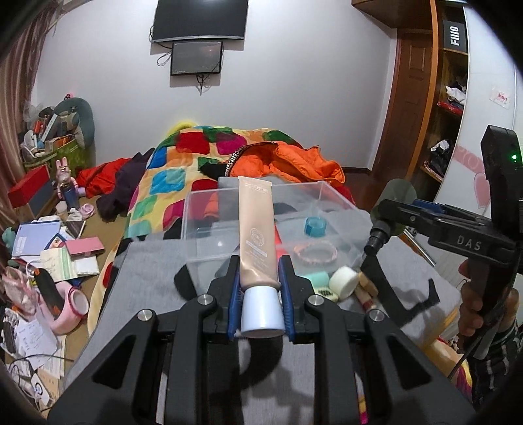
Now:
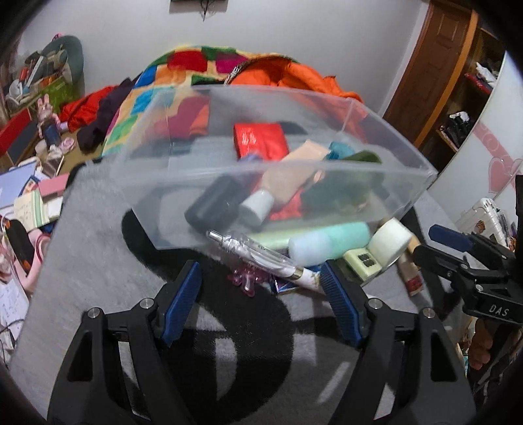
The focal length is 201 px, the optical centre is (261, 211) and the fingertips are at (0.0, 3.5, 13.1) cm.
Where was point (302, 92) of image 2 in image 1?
[285, 183]
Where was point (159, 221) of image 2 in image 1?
[199, 279]
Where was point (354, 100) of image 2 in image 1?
[323, 182]
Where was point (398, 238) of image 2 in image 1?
[346, 277]
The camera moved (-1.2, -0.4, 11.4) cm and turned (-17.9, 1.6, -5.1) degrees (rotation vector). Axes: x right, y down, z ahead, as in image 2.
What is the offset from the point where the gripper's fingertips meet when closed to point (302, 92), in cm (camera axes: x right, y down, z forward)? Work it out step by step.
Match in image 1: (285, 183)
Lens distortion: too large to triangulate
Depth by eye ~ 21.4 cm
Right of the camera ~ 5.0 cm
Down from the camera ~ -14.7 cm
From the fingertips = (right, down, depth) - fingertips = (5.0, -14.7, 21.4) - (0.0, 3.5, 13.1) = (5.0, -18.2, 8.3) cm
If I closed now, would that point be between the fingertips? no
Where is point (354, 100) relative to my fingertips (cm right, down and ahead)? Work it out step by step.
Match in image 1: (323, 182)
Lens distortion: too large to triangulate
Depth by eye ~ 23.1 cm
Right of the camera ~ 13.0 cm
Down from the camera ~ -15.6 cm
From the fingertips = (right, down, depth) - fingertips = (13.0, -15.6, 23.1) - (0.0, 3.5, 13.1) = (13.0, -19.1, 10.0) cm
If I closed now, would that point be between the fingertips? no
